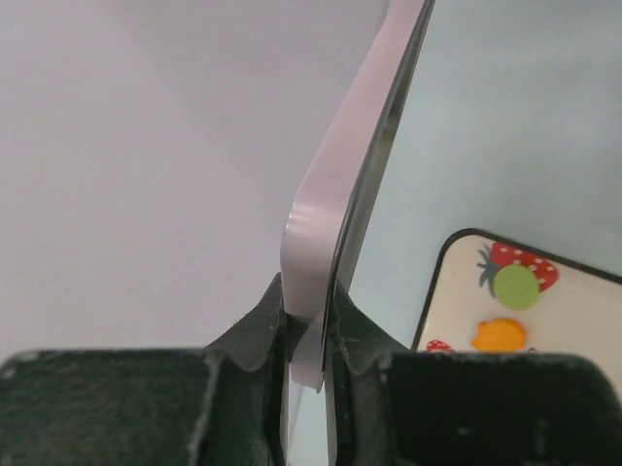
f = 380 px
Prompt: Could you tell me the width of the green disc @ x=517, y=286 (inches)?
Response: 1.6 inches

